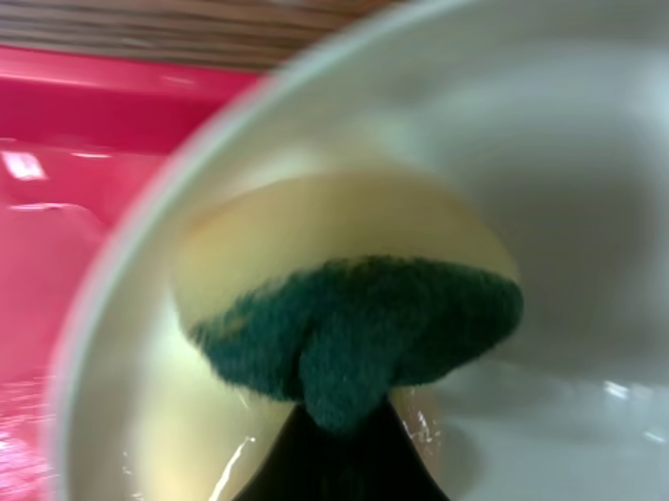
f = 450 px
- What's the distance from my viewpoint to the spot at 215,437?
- Estimated at 9.9 cm.
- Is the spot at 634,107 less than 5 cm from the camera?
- no
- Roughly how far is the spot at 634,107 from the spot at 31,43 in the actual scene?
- Roughly 11.9 cm.
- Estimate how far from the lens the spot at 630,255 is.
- 10.1 cm, roughly.
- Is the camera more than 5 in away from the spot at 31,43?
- no
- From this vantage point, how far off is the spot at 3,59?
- Depth: 7.1 cm.
